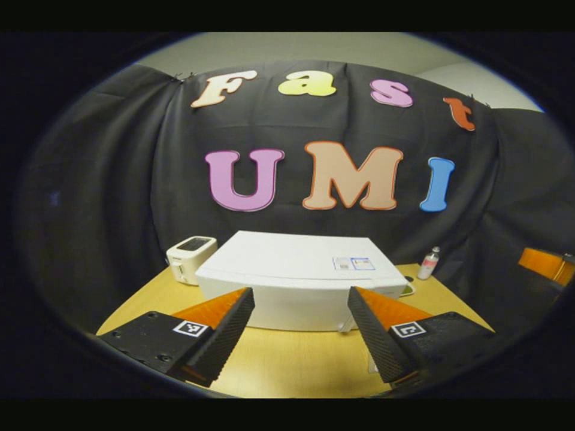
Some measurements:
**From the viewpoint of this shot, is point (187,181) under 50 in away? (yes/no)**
yes

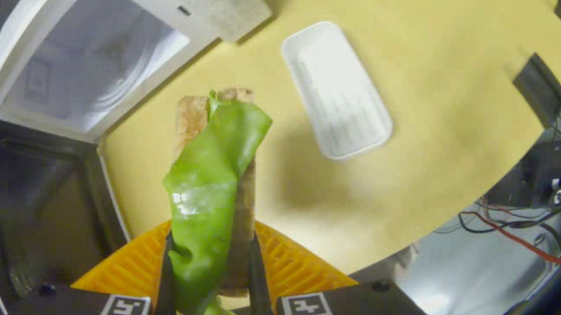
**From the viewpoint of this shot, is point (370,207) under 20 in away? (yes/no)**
yes

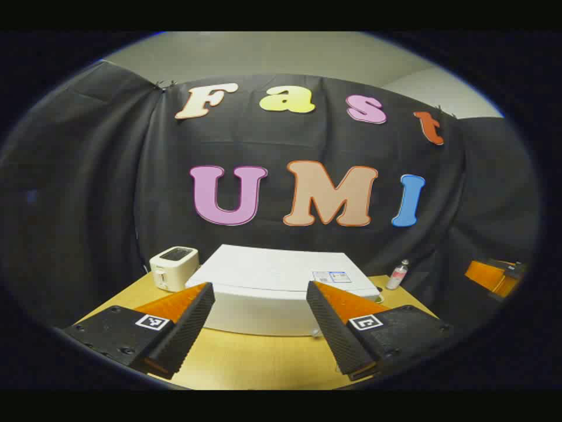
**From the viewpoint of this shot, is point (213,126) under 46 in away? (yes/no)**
yes

